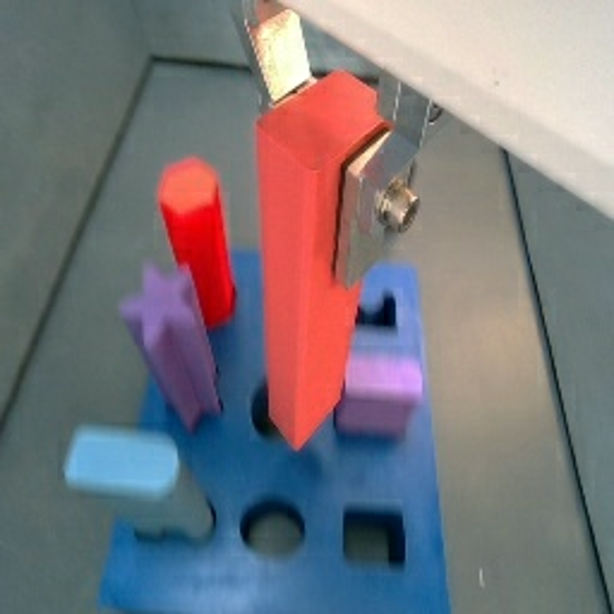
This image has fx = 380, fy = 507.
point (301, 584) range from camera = 0.246 m
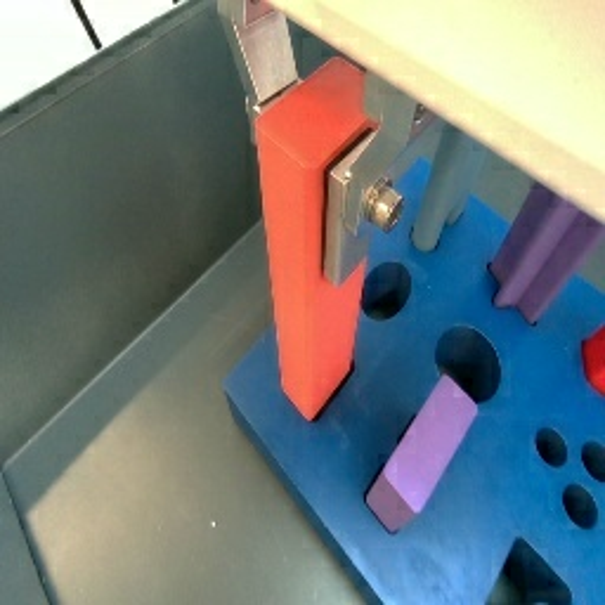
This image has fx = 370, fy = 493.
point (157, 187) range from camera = 0.278 m
